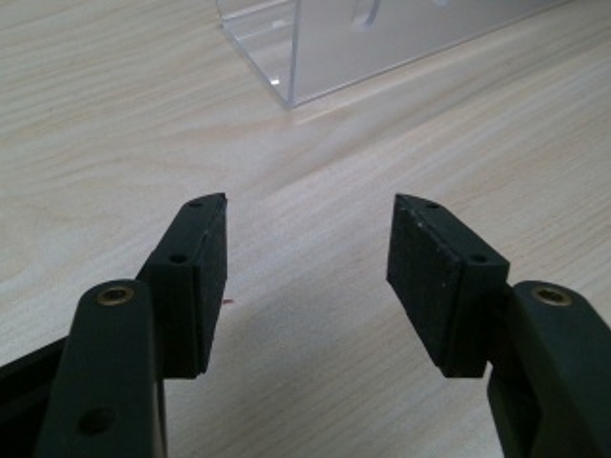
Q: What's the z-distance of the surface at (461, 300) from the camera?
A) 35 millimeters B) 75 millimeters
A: B
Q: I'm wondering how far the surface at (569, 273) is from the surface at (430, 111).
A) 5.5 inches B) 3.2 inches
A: B
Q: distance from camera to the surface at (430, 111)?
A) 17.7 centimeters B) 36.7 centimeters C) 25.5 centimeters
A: A
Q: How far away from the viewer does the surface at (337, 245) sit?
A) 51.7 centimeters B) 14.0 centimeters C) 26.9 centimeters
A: B
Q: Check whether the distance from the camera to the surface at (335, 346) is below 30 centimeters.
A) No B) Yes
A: B
